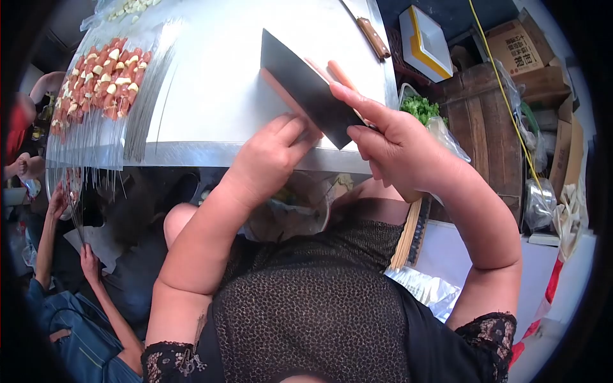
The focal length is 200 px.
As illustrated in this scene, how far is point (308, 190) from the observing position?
0.669 metres

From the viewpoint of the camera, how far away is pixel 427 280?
2.252ft

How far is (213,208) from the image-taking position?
0.229m

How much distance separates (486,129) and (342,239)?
841 mm

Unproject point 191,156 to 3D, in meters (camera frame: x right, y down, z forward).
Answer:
(-0.167, -0.043, 0.258)

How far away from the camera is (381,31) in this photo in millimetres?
351

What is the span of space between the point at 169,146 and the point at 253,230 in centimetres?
35.1

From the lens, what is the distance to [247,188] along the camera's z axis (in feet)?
0.771

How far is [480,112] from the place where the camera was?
0.590m

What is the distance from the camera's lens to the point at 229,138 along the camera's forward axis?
0.271m

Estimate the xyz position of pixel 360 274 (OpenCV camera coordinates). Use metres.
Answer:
(0.076, 0.119, 0.237)

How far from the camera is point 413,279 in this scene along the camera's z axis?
2.398 ft

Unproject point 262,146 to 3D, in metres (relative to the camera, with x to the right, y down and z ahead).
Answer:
(-0.049, -0.047, 0.229)

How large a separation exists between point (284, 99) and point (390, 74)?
0.258 m

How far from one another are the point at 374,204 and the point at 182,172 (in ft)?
2.404

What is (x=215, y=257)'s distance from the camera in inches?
9.36

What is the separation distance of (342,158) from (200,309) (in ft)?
1.035

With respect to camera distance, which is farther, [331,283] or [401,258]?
[401,258]

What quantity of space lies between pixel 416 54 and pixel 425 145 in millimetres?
766
